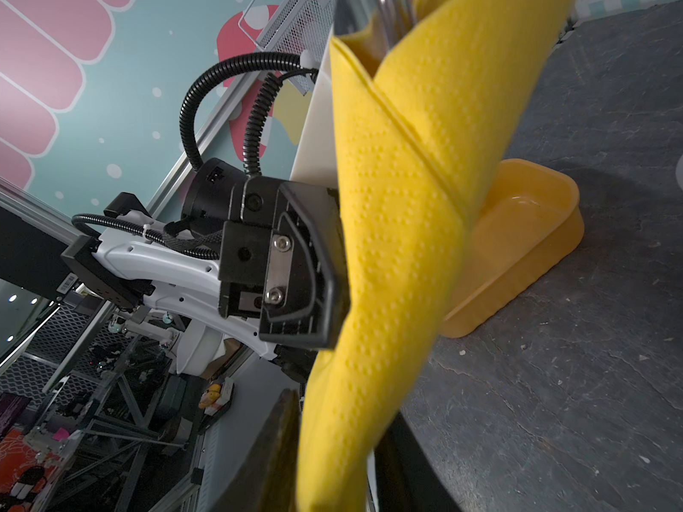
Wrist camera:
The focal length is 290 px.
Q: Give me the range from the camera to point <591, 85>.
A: Looks like 0.457 metres.
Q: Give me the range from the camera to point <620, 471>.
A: Looks like 0.238 metres.
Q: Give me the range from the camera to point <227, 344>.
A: Looks like 0.898 metres.
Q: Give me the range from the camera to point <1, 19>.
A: Looks like 0.451 metres.
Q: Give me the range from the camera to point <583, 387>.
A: Looks like 0.280 metres.
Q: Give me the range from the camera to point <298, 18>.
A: Looks like 0.485 metres.
